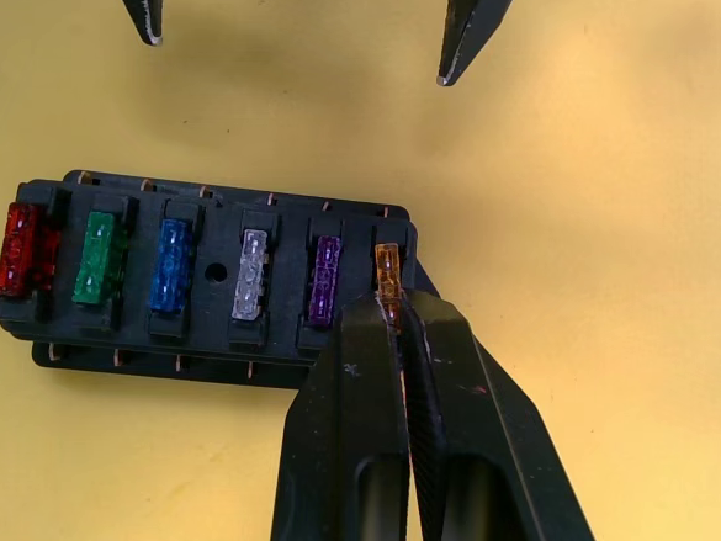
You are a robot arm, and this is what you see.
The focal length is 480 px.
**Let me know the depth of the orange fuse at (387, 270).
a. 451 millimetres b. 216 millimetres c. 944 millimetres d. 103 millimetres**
d. 103 millimetres

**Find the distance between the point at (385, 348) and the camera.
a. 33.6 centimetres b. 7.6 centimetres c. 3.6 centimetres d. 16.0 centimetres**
b. 7.6 centimetres

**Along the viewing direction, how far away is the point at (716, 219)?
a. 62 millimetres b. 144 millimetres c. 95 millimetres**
b. 144 millimetres

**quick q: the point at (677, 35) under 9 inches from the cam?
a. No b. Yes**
b. Yes

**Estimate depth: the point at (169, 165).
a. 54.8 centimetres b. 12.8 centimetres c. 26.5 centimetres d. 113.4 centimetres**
b. 12.8 centimetres

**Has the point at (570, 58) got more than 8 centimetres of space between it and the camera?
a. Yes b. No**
a. Yes

